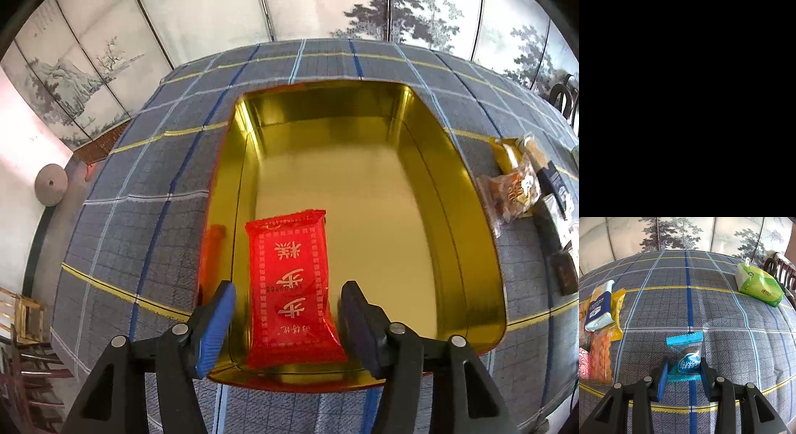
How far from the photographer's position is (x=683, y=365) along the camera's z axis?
0.098 meters

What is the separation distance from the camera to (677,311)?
169mm

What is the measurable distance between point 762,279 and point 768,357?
0.179 meters

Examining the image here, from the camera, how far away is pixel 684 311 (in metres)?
0.170

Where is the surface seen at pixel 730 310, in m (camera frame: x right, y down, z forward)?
(0.080, -0.028, 0.179)

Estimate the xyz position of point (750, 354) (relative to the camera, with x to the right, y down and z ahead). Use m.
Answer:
(0.095, 0.042, 0.130)

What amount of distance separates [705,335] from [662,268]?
243mm

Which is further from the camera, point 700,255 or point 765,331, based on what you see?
point 700,255

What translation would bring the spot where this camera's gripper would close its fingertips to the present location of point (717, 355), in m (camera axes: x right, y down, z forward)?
(0.044, -0.006, 0.003)

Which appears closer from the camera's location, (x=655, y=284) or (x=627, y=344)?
(x=627, y=344)

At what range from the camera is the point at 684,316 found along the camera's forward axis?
6.42 inches

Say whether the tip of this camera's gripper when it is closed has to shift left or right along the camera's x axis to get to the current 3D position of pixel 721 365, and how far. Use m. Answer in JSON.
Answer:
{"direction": "right", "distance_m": 0.049}

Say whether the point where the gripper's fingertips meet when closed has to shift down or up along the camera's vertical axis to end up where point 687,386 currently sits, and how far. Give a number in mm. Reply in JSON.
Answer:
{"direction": "down", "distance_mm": 26}

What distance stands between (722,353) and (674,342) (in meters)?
0.070

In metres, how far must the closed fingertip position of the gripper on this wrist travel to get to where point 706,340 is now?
0.043

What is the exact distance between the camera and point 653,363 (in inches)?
4.69

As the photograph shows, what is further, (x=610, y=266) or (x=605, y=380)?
(x=610, y=266)

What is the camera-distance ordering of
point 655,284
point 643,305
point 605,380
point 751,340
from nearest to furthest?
point 605,380
point 751,340
point 643,305
point 655,284

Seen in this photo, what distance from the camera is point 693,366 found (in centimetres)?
9.8

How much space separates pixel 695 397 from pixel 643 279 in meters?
0.275

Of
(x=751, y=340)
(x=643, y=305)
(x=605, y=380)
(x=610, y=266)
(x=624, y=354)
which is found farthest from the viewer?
(x=610, y=266)

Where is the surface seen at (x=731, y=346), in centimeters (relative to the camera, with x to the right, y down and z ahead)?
(6.4, 2.9, 13.6)

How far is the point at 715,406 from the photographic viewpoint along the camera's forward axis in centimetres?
9.2

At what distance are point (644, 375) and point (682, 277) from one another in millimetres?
224

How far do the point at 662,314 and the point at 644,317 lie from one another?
0.030 meters

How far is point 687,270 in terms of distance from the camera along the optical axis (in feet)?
0.854

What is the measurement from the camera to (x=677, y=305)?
17.8 cm
